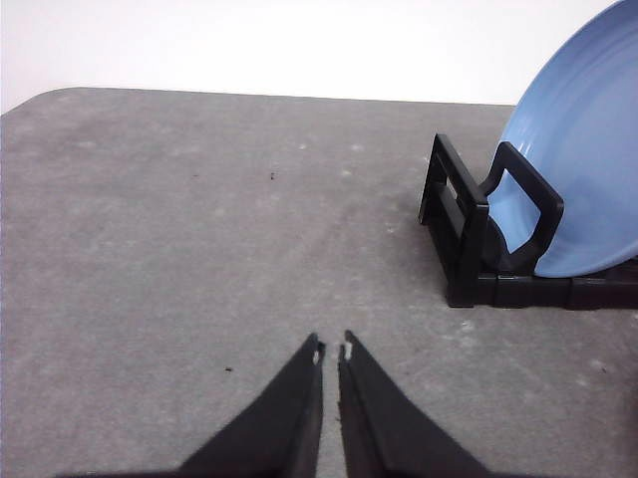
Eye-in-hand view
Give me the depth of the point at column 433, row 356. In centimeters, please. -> 27.2
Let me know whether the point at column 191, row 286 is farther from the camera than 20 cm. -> yep
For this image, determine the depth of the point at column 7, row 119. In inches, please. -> 22.1
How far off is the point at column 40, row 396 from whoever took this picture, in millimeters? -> 233
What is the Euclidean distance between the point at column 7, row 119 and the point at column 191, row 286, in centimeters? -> 43.4
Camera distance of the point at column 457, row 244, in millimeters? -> 306
